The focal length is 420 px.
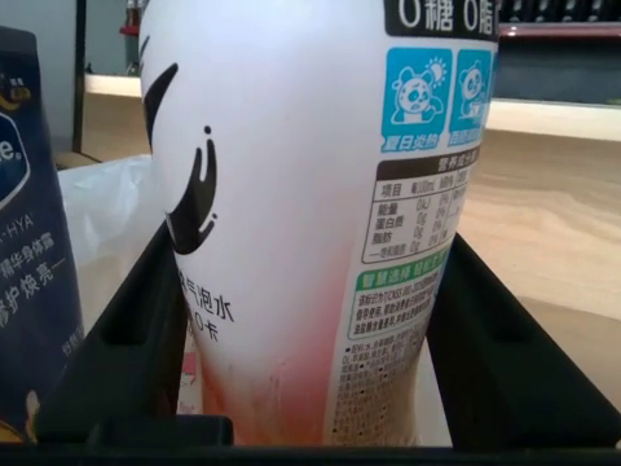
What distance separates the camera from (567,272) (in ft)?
1.222

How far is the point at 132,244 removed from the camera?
212 mm

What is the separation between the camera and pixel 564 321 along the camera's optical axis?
38.7 centimetres

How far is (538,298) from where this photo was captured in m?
0.388

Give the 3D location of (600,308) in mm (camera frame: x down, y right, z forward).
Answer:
(63, 240, 374)

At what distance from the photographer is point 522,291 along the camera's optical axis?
1.284ft

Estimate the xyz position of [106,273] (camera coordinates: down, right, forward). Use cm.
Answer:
(2.1, -10.4, 20.7)

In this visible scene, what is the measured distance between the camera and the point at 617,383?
37.2 cm

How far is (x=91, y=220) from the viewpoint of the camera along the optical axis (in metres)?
0.206

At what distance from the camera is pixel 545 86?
1746 mm

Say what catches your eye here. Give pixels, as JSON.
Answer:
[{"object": "bottle", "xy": [304, 194]}]
